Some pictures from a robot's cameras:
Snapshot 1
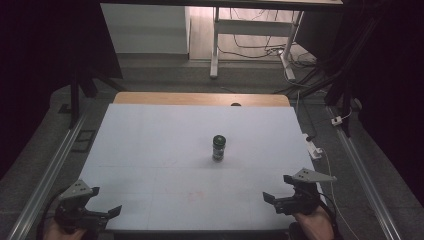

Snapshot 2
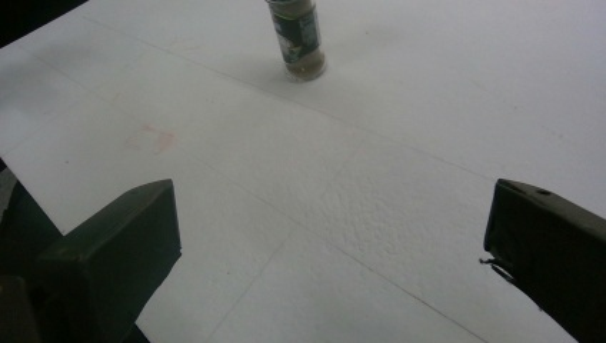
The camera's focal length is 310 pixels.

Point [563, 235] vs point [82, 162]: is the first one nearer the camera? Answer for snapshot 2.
yes
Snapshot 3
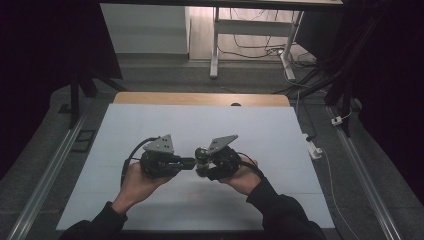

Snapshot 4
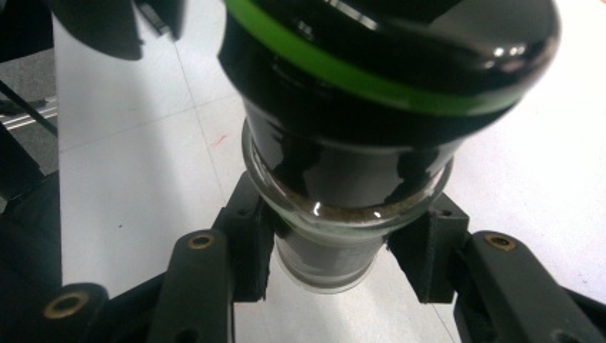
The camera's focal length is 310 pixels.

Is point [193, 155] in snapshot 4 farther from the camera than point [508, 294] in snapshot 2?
yes
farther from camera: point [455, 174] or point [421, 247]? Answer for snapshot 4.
point [455, 174]
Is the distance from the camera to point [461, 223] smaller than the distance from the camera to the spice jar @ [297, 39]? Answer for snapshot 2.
yes
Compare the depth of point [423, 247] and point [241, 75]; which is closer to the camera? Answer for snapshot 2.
point [423, 247]
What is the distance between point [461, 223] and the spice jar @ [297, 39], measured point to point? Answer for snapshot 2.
186 millimetres
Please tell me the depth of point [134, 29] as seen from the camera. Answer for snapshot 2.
419 millimetres
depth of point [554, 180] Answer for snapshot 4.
208 millimetres
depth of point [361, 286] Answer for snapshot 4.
181 millimetres
